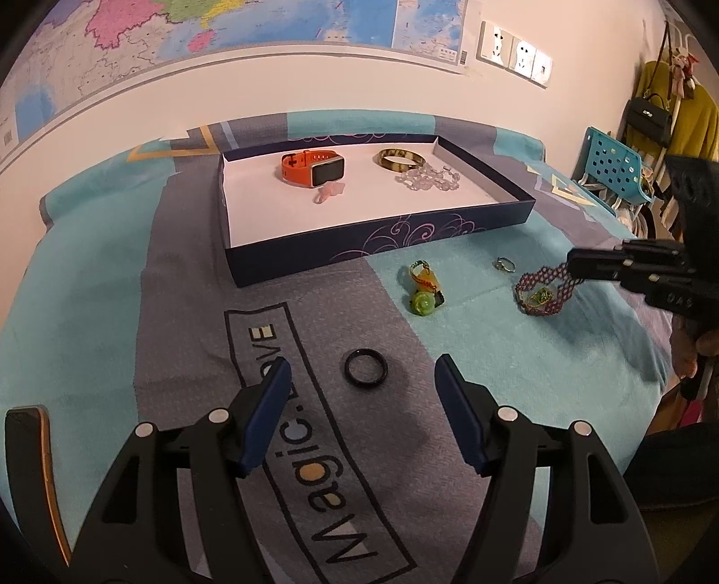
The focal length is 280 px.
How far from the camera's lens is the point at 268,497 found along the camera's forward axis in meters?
0.088

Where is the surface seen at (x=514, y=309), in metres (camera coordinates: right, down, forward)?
(0.111, 0.014, 0.179)

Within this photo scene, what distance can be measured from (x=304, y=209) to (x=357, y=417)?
176 millimetres

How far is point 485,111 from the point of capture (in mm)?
439

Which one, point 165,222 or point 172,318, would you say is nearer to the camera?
point 172,318

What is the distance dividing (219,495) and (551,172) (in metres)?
0.665

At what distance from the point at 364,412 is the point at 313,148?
0.290 metres

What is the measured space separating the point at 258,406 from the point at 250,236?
15.3 centimetres

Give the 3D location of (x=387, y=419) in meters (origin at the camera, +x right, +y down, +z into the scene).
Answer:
(0.012, 0.062, 0.122)

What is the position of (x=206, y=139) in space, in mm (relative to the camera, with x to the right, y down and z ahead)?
(-211, -204, 292)

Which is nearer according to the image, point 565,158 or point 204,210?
point 204,210

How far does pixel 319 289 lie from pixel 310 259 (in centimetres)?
2.1

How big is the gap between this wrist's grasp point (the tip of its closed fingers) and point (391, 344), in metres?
0.027

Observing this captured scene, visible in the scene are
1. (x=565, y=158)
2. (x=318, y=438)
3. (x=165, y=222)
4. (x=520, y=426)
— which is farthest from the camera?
(x=565, y=158)

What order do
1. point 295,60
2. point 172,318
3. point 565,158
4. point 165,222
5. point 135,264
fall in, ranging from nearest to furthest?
1. point 172,318
2. point 135,264
3. point 165,222
4. point 295,60
5. point 565,158

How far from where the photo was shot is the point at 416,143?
0.347 m

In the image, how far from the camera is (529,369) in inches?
5.76

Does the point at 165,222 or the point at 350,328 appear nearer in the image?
the point at 350,328

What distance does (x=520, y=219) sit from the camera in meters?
0.256

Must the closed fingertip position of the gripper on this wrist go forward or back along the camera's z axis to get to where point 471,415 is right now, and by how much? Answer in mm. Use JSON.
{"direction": "back", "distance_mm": 55}

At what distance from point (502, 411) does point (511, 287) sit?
0.148m

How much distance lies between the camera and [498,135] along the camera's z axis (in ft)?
1.548

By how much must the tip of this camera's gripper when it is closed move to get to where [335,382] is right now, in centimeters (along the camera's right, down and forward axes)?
(-1.3, 1.2, 0.3)

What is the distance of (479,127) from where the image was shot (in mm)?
448

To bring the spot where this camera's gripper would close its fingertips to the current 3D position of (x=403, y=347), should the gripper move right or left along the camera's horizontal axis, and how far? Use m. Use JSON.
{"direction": "right", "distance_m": 0.023}

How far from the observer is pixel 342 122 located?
1.172 feet

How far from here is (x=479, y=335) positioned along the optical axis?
0.162 meters
